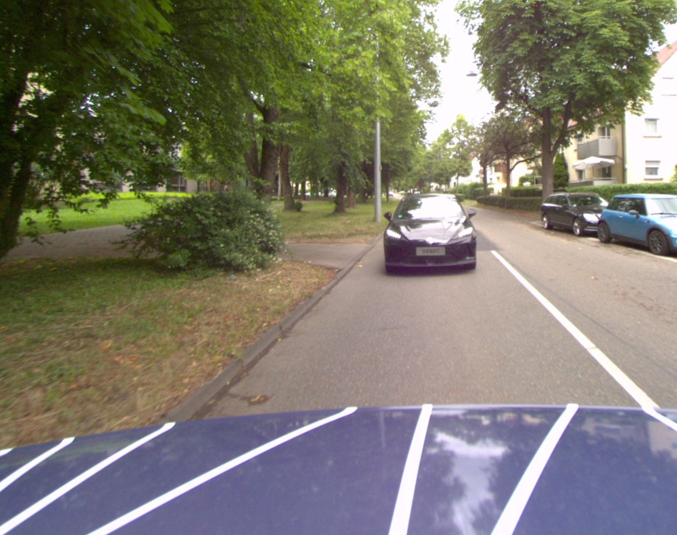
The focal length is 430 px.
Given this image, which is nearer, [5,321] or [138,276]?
[5,321]

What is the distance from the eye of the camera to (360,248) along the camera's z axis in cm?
1298

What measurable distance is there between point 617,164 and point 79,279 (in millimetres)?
30281

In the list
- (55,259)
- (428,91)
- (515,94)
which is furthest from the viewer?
(428,91)

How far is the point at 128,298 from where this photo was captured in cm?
692

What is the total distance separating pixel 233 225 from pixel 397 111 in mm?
30796

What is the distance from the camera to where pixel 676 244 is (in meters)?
8.00

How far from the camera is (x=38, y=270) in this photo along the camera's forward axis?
32.7ft

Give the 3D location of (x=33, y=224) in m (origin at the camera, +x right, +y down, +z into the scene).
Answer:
(-4.09, -0.70, 7.01)

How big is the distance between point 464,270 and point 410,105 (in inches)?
1192

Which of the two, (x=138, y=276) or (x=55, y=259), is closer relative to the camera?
(x=138, y=276)

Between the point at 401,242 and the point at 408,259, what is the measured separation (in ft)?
1.32

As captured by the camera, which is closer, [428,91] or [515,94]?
[515,94]

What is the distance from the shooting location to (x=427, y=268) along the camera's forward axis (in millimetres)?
7711

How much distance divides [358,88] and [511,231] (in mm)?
8233

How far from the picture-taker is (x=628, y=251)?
32.7ft

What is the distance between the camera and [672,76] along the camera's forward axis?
23320 millimetres

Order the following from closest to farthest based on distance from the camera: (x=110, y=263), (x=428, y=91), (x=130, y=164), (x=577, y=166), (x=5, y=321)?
(x=5, y=321) < (x=130, y=164) < (x=110, y=263) < (x=577, y=166) < (x=428, y=91)

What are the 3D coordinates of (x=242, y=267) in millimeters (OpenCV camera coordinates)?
(-1533, -47, 8087)

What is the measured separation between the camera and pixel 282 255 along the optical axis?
9339 mm

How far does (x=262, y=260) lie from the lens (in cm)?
887

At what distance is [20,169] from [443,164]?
207ft

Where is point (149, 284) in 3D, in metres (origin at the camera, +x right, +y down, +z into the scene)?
(-2.94, 0.19, 8.03)
